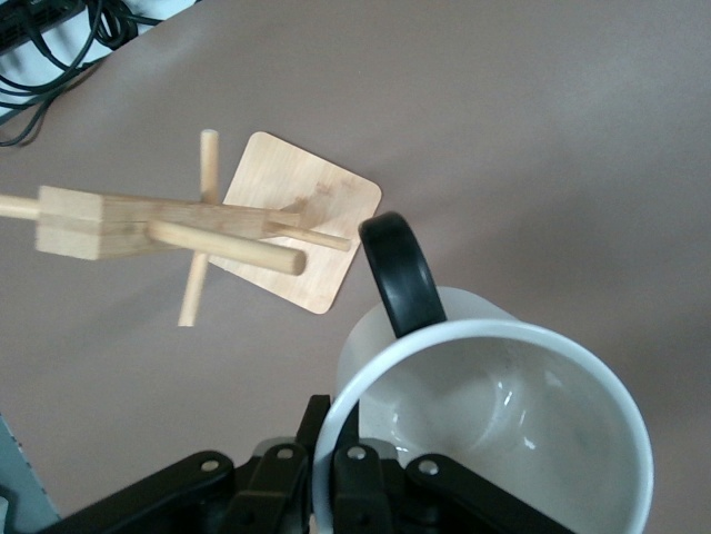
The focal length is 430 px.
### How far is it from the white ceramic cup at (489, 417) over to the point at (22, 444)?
63.8cm

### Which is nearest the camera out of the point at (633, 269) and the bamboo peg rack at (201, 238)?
The bamboo peg rack at (201, 238)

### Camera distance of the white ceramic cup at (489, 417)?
18.5cm

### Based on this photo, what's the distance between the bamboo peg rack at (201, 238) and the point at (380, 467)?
11.4cm

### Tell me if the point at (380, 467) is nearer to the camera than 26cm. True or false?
True

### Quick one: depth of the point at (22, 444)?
55.6cm

